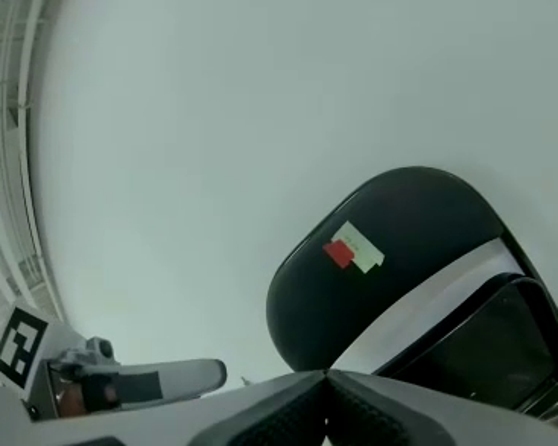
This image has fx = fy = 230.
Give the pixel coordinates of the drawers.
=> I can't spot any drawers.
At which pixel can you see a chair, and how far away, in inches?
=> (399,256), 12.8 in
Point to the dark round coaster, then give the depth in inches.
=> I don't see a dark round coaster.
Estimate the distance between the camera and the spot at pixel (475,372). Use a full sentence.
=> The z-distance from the camera to the spot at pixel (475,372) is 11.0 in.
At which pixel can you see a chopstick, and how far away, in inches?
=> I can't find the chopstick in this picture.
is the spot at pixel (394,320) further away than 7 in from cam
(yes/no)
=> Yes.
